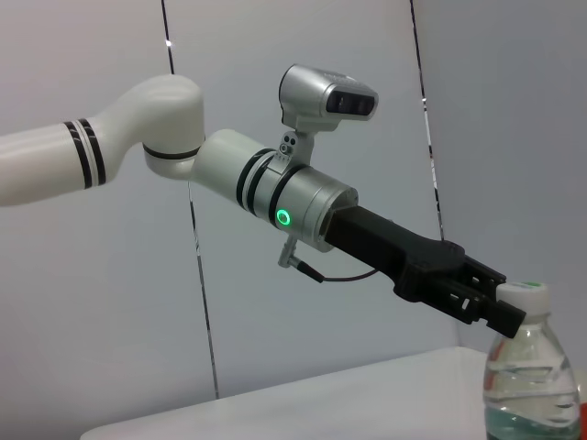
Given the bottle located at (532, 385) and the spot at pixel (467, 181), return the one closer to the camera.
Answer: Comparing the bottle located at (532, 385) and the spot at pixel (467, 181), the smaller distance from the camera belongs to the bottle located at (532, 385).
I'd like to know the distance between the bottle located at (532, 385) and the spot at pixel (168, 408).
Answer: The Euclidean distance from the bottle located at (532, 385) to the spot at pixel (168, 408) measures 596 mm.
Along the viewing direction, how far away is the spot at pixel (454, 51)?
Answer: The estimated depth of the spot at pixel (454, 51) from the camera is 841 mm.
